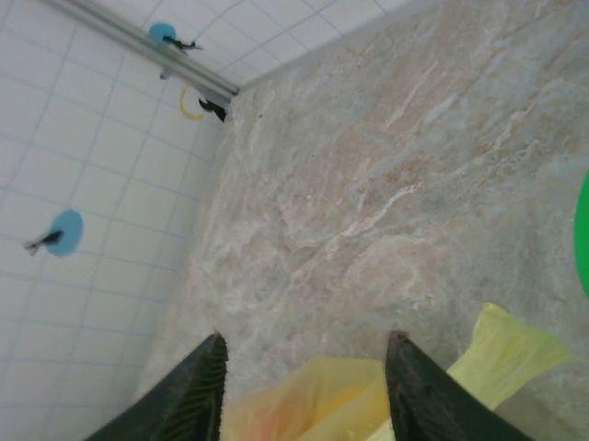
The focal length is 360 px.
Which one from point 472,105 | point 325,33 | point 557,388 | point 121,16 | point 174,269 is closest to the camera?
point 557,388

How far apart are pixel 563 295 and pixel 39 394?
2.539ft

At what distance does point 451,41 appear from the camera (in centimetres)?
32.8

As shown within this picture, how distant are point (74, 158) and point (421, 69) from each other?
0.586 m

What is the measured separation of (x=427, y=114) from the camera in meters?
0.324

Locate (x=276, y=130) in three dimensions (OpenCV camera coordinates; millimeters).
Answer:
(-32, -136, 539)

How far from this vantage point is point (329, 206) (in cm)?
39.1

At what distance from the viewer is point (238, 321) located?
46.3cm

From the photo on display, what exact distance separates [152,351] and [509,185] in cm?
64.2

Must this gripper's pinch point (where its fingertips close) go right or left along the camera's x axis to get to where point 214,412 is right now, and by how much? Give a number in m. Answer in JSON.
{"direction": "left", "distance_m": 0.022}

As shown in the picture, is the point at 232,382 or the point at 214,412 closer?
the point at 214,412

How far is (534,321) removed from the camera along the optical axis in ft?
0.697

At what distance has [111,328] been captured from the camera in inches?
26.77

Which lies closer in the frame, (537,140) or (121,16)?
(537,140)

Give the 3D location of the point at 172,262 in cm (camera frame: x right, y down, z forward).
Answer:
(-25.9, 8.5, 74.2)

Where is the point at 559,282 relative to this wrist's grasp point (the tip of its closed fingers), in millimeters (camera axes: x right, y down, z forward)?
(151, 1, 114)

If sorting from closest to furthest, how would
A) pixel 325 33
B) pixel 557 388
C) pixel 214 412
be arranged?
pixel 214 412, pixel 557 388, pixel 325 33

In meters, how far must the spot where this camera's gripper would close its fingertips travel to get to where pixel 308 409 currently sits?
0.256

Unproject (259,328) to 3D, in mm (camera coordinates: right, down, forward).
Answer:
(-46, 127, 424)

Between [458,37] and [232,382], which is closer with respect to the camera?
[458,37]

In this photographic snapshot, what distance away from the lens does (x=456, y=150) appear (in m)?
0.289

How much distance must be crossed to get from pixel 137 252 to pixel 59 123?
0.264 m

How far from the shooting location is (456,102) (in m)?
0.304

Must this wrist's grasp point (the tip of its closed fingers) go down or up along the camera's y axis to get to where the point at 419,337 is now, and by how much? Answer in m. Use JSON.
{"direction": "down", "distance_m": 0.052}

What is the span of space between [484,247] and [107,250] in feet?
2.109

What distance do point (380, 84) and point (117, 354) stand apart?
66.8cm

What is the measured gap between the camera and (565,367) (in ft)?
0.640
